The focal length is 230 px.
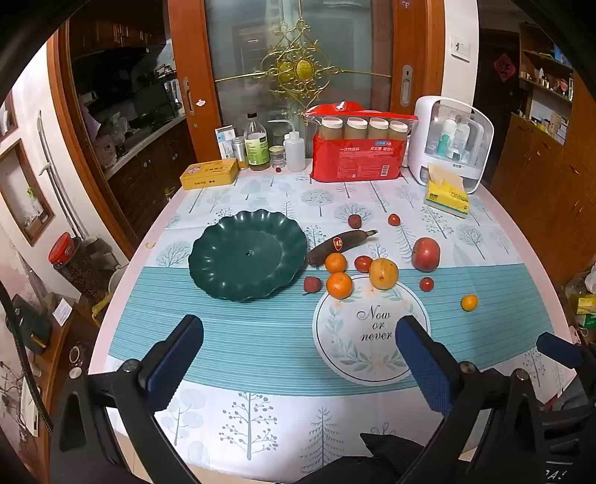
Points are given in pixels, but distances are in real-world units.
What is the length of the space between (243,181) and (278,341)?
0.518 meters

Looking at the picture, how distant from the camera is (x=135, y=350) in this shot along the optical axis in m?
0.317

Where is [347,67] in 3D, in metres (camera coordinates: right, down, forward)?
(0.168, -0.609, 0.561)

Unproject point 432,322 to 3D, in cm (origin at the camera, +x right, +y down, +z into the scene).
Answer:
(23.7, 12.3, 33.7)

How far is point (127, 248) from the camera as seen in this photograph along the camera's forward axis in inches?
44.90

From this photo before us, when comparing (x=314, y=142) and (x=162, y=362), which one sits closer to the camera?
(x=162, y=362)

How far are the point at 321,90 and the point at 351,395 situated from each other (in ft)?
2.683

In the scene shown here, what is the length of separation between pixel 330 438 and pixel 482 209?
746 mm

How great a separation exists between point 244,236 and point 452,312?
1.493 feet

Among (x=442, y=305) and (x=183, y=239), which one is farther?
(x=183, y=239)

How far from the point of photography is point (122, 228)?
3.491 feet

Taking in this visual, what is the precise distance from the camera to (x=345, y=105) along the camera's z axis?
502 mm

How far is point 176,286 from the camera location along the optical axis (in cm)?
41.6

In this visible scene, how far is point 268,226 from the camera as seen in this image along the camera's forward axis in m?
0.509

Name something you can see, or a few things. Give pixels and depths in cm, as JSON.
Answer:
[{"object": "yellow tin", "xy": [209, 173], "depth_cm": 65.2}, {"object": "empty dark green scalloped plate", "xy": [246, 257], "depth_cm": 45.5}, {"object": "yellow tissue pack", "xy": [447, 194], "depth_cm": 51.3}, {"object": "white storage case", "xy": [451, 143], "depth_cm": 53.3}, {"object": "lone small tangerine", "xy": [469, 302], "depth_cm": 32.8}, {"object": "red apple", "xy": [425, 254], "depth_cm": 37.7}]

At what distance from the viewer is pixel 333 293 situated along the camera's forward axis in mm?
371

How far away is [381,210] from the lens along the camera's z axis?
0.551 meters

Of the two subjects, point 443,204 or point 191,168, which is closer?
point 443,204
